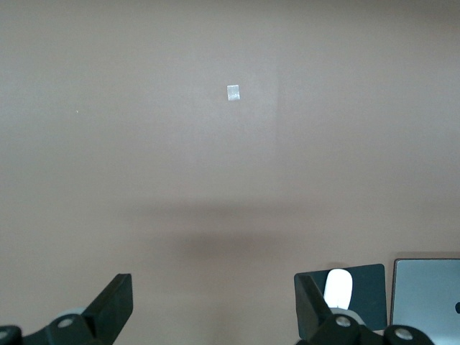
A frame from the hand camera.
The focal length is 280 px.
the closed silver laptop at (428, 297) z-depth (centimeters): 63
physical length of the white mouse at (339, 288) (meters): 0.09
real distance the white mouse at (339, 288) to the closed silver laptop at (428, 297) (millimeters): 210
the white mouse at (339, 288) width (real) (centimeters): 6
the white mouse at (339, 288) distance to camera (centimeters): 62
